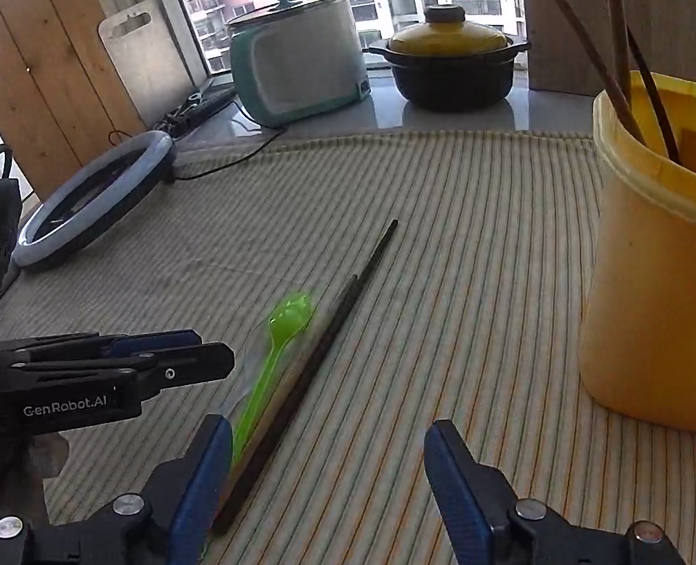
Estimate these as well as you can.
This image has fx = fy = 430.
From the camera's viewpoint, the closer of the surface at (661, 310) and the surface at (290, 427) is the surface at (661, 310).
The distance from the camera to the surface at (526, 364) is 0.218 metres.
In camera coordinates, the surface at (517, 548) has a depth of 0.065 metres.
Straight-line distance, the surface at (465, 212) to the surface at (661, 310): 0.207 metres.
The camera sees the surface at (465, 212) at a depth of 0.321 metres.
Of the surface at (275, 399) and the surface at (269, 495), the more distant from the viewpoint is the surface at (275, 399).
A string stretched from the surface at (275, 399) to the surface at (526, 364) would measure 0.143 metres.
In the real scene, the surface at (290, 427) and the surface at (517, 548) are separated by 0.171 metres, point to point.
